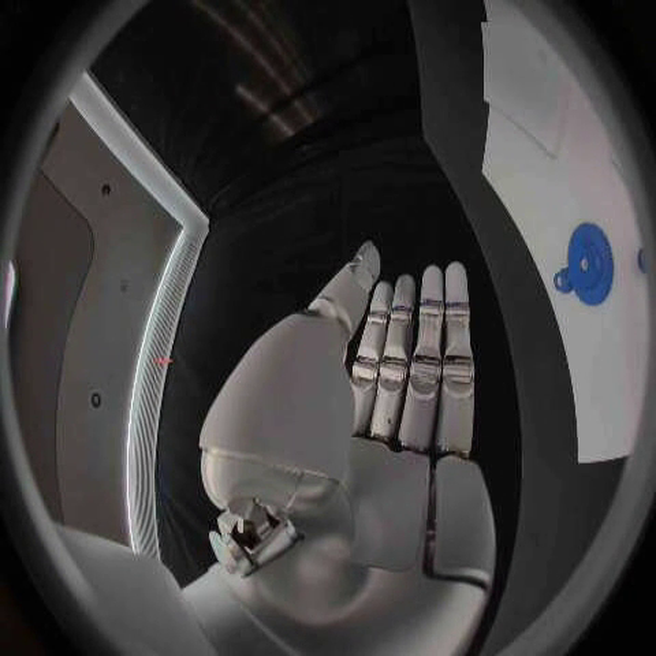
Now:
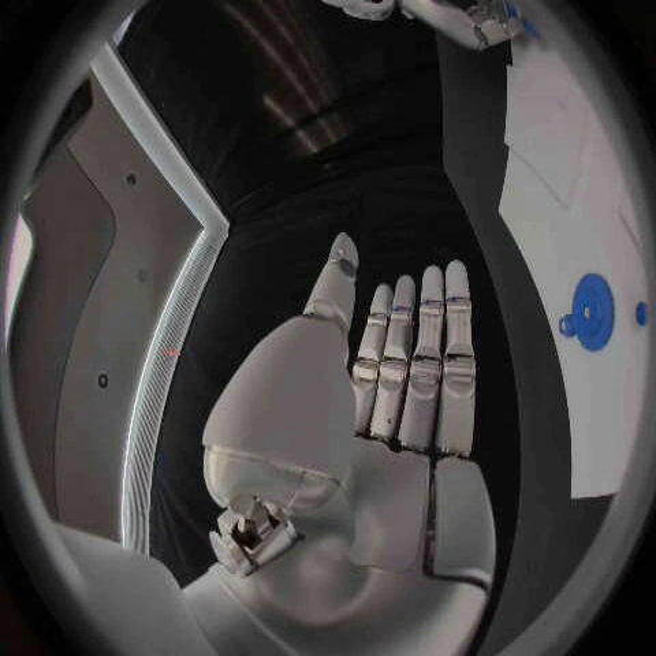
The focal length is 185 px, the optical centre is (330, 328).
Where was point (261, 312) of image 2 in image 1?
[246, 305]
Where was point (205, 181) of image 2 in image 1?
[181, 179]
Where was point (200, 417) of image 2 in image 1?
[194, 420]
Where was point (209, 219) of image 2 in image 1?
[188, 217]
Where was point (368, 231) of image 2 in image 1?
[349, 210]
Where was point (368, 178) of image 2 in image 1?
[347, 157]
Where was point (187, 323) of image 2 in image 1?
[174, 327]
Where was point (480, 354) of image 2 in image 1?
[471, 324]
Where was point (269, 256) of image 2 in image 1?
[251, 247]
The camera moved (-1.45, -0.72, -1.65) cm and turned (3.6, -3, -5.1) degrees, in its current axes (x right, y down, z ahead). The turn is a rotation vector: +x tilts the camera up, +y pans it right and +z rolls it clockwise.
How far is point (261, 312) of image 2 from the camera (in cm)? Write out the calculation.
In image 1: (246, 305)
Lens distortion: small
With the camera's turn undone = (246, 305) rotated by (-3.6, 3, 5.1) degrees = (260, 310)
Disparity in y = 310 − 312 = -2 px, too small to triangulate
Depth ≈ 100.8 cm
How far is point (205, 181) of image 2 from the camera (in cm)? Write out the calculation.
In image 1: (181, 179)
Lens distortion: too large to triangulate
Depth ≈ 127.7 cm
